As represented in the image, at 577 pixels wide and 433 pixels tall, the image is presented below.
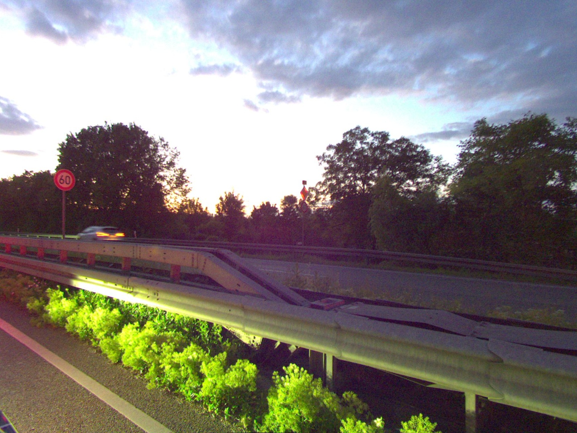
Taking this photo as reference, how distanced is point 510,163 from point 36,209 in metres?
55.3

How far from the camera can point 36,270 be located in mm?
6872

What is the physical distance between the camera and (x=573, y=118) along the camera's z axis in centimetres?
1438

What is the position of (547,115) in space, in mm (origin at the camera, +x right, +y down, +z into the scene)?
(9049, -3449, 13365)

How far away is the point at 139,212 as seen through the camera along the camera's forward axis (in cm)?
3357

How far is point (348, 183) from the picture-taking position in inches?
1380

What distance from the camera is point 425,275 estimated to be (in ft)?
43.8

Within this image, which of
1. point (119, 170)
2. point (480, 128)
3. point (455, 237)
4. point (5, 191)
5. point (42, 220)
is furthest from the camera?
point (5, 191)

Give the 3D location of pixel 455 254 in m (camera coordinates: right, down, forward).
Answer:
(7.53, 1.65, 16.96)

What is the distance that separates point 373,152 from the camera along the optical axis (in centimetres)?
3366

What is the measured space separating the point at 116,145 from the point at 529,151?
3146 cm

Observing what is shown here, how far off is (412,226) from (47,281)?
54.4 ft

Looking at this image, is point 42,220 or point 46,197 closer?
point 46,197

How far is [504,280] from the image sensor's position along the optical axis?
12.3 m

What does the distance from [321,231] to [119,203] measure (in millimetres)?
19533

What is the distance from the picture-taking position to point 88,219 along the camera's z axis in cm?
3820

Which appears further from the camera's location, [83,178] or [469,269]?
[83,178]

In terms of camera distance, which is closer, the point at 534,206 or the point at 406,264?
the point at 534,206

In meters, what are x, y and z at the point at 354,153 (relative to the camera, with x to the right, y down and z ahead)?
(6.00, -5.63, 33.60)

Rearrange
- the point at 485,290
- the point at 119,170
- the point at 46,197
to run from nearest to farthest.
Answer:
the point at 485,290
the point at 119,170
the point at 46,197

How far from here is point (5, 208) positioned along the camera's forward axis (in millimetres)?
55029

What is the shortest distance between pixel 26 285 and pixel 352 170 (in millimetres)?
29075

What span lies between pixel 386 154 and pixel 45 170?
47.4m
